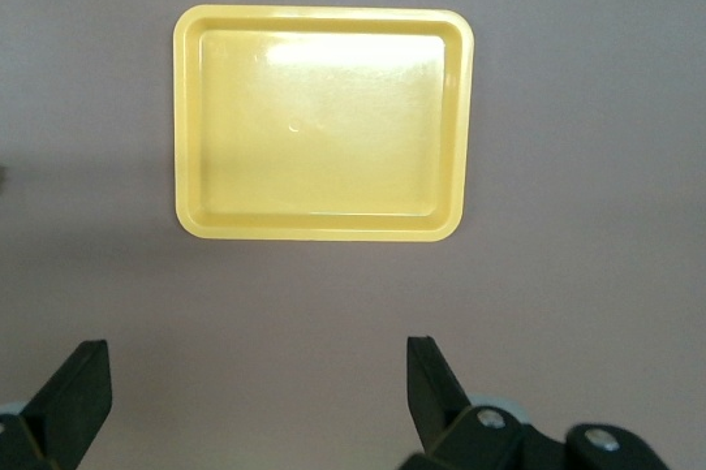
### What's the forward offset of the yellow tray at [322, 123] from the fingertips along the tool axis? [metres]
0.440m

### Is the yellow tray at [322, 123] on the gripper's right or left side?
right

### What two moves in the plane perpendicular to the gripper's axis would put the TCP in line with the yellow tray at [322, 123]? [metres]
0.050m to the right, then 0.057m up

